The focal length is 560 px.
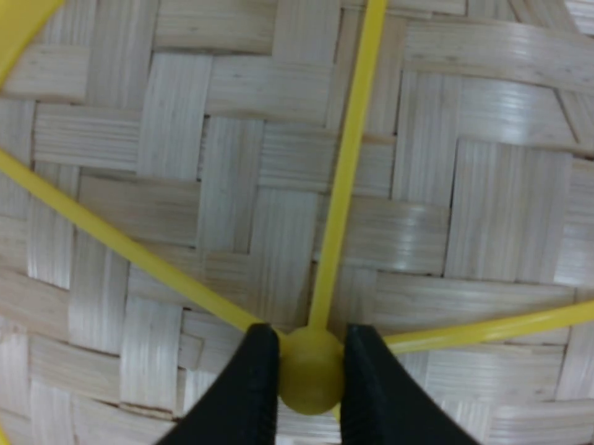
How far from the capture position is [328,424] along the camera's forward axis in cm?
11.9

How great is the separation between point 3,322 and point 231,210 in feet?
0.22

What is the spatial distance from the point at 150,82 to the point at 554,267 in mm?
89

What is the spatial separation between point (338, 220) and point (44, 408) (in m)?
0.09

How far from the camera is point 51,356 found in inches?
5.17

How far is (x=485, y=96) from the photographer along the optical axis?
0.10m

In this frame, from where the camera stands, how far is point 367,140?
0.11 meters

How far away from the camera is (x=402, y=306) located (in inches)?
4.37

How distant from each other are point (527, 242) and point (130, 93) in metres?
0.09

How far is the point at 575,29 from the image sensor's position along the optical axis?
104 millimetres

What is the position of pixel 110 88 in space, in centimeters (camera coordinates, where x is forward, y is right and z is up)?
(12.2, -4.1, 2.9)

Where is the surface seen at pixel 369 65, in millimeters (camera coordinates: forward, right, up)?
(106, 14, 30)

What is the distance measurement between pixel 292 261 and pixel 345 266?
0.01 meters

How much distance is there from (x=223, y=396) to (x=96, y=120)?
0.07m

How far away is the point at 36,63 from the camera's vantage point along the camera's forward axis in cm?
12.4

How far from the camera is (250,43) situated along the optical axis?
0.11 metres

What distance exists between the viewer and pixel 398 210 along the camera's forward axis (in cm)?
10.8

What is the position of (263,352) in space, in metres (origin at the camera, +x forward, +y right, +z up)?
(0.100, -0.006, -0.023)
